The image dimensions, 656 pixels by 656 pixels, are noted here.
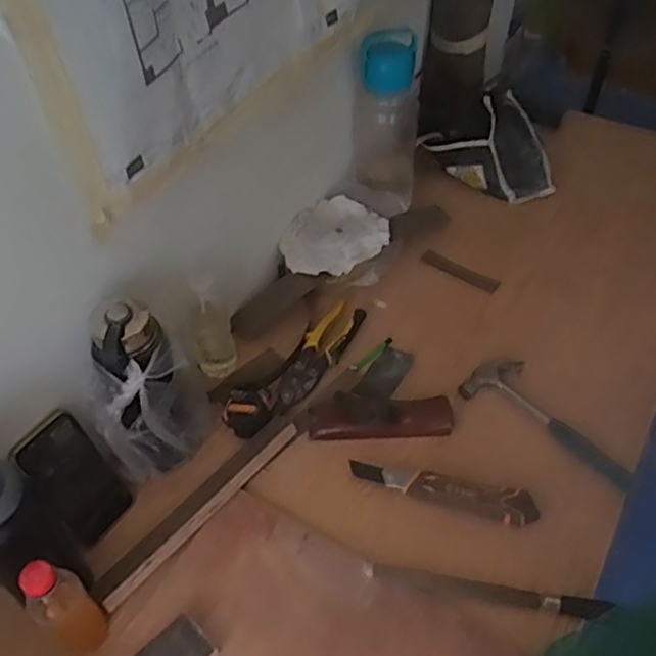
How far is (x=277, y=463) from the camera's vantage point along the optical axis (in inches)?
34.67

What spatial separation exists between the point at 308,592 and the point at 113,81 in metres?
0.58

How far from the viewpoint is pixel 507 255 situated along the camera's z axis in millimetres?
1304

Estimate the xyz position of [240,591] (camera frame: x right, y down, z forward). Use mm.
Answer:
(-100, 302, 768)

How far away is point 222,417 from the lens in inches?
35.98

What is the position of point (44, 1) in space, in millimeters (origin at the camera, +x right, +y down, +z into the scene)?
(-233, -269, 552)

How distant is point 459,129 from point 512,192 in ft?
0.58

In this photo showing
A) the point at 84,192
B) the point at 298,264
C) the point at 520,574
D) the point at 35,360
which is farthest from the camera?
the point at 298,264

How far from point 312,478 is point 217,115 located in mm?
467

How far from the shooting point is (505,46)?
1699 mm

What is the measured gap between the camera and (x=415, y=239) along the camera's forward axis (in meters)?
1.11

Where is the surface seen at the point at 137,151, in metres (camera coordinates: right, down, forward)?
(-0.197, -0.182, 0.692)

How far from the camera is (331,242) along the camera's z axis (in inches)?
40.85

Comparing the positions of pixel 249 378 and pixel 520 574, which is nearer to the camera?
pixel 520 574

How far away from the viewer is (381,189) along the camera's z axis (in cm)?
115.6

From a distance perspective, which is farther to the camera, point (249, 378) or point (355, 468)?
point (249, 378)

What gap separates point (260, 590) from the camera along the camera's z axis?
770 mm

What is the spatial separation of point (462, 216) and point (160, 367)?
739 millimetres

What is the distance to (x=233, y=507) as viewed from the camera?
83.3 centimetres

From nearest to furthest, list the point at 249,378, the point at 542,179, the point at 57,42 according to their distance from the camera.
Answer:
the point at 57,42 → the point at 249,378 → the point at 542,179

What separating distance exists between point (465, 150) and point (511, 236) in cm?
19.4

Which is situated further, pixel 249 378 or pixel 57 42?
pixel 249 378

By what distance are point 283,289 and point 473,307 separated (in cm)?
30.7
